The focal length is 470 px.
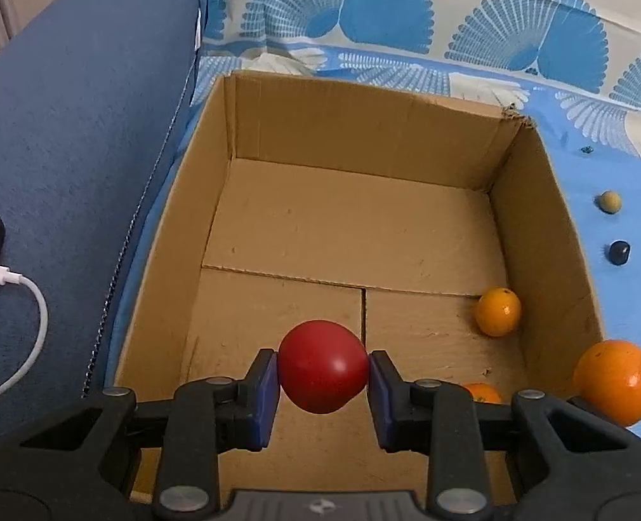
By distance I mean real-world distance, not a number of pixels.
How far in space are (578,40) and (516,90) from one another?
0.497 ft

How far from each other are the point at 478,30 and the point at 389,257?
39.8 centimetres

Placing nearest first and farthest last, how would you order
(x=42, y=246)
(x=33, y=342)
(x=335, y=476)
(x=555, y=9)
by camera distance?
(x=33, y=342), (x=42, y=246), (x=335, y=476), (x=555, y=9)

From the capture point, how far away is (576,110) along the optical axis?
0.593 metres

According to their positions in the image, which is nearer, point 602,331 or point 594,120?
point 602,331

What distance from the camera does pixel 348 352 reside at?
0.443 ft

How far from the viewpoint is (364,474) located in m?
0.294

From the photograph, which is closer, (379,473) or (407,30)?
(379,473)

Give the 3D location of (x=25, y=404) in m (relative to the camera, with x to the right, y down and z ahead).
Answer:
(-0.165, 0.081, 0.219)

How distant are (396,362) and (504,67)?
498 millimetres

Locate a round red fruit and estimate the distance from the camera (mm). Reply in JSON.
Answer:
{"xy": [322, 366], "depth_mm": 132}

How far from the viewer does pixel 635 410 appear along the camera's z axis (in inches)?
5.67

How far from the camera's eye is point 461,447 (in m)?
0.075

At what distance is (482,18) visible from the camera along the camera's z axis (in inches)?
22.34

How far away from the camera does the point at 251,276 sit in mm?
380

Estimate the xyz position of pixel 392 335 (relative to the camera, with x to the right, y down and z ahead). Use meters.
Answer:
(0.056, 0.058, 0.362)

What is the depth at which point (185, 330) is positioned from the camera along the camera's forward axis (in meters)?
0.334

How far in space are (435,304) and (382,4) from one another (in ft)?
1.369
